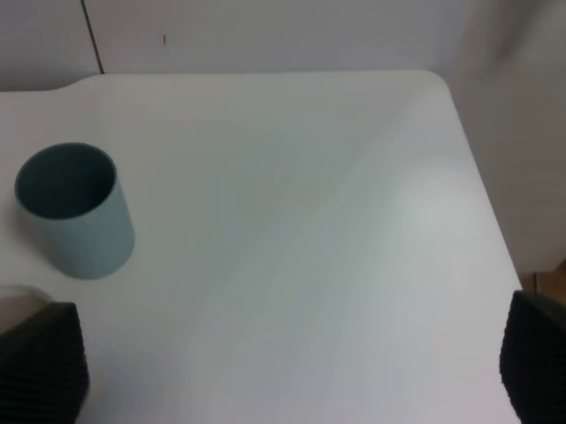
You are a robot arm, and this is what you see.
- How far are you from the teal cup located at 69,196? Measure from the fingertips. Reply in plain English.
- The distance from the fingertips to the teal cup located at 69,196 is 0.356 m.
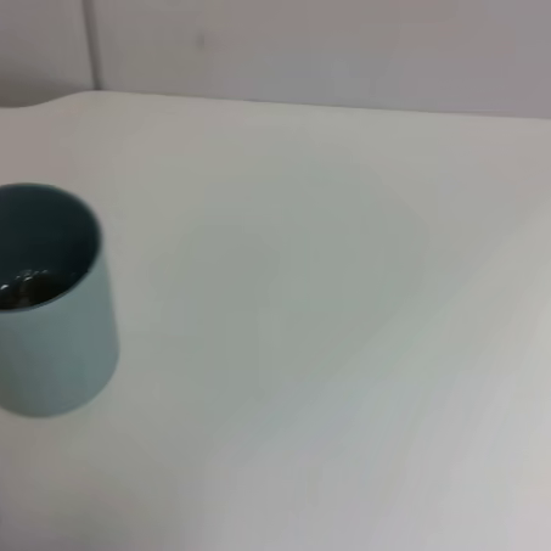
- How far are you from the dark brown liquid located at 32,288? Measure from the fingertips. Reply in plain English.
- The distance from the fingertips to the dark brown liquid located at 32,288 is 0.277 m.
